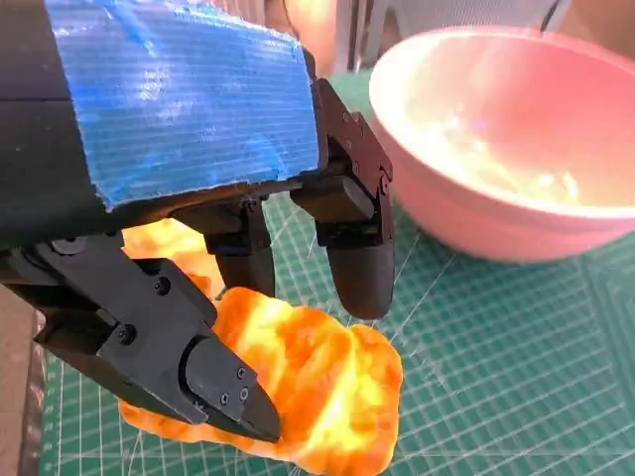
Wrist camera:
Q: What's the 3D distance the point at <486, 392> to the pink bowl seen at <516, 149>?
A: They're about 8.0 inches apart.
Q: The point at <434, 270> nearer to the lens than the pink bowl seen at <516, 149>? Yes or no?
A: yes
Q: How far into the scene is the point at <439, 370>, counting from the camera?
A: Depth: 8.9 inches.
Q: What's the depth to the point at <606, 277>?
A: 10.6 inches from the camera.
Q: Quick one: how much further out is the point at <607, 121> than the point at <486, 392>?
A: It's 2.0 inches farther away.
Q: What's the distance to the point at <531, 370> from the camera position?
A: It's about 8.9 inches away.
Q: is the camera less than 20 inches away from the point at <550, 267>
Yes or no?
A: yes
